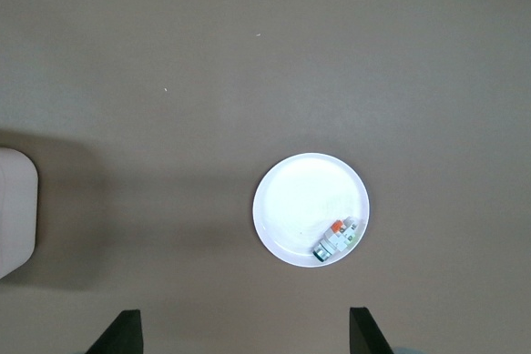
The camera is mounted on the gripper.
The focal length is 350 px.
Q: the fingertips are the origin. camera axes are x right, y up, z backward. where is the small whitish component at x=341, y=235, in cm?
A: (12.3, -1.5, -38.2)
